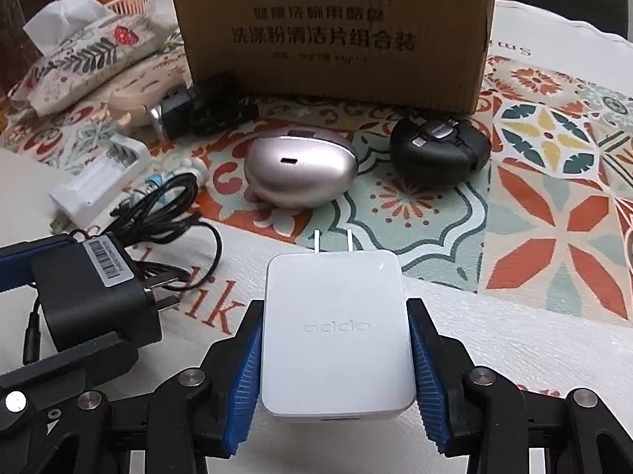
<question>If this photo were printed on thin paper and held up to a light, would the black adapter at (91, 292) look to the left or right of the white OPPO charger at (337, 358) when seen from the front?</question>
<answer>left</answer>
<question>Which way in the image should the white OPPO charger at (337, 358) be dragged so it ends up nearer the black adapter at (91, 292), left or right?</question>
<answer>left</answer>
